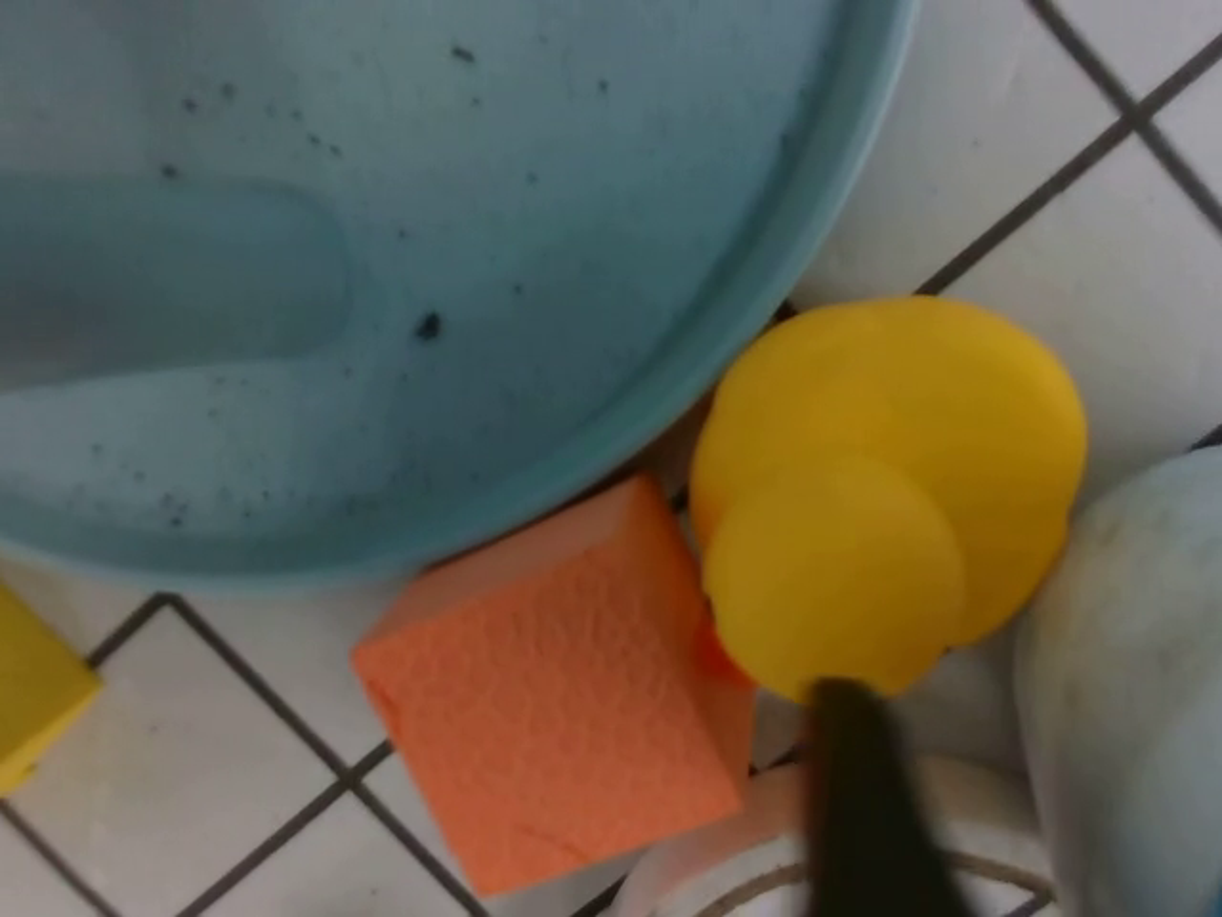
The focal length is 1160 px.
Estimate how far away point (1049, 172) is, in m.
0.157
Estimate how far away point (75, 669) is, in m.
0.182
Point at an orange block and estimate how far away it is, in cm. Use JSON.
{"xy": [554, 711], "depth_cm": 14.1}
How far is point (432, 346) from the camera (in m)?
0.173
